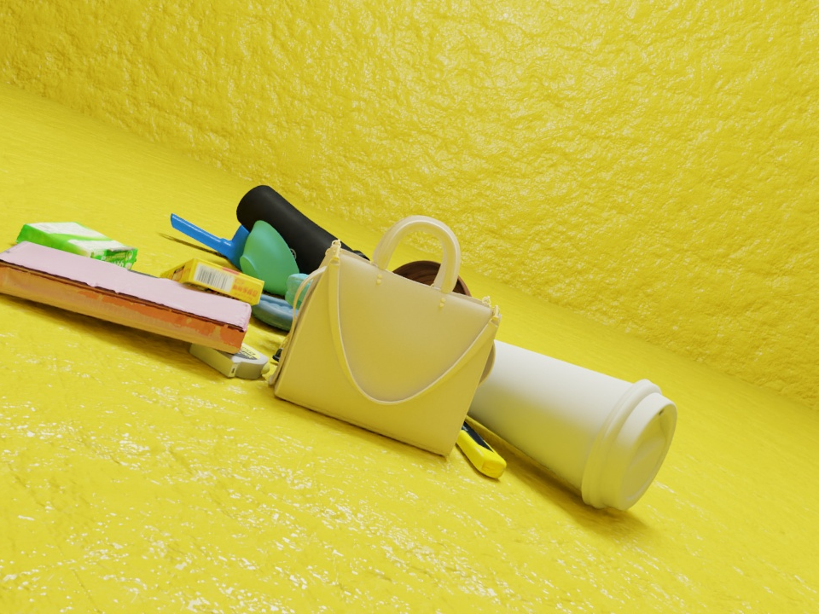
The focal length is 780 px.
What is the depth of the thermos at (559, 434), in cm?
79.7
